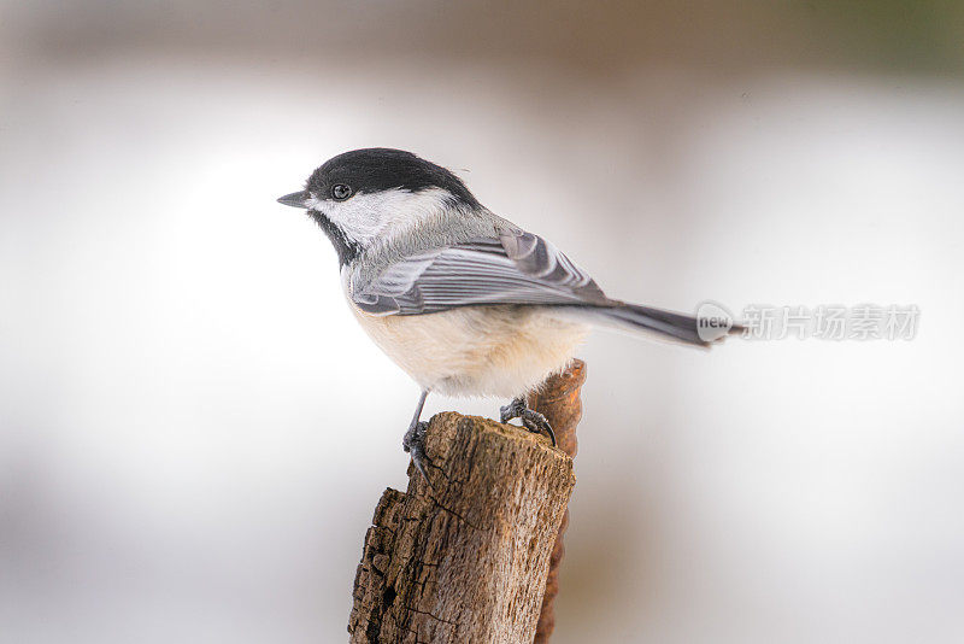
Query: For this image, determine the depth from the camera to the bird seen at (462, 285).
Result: 25.1 cm
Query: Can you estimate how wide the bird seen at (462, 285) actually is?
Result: 6.4 cm
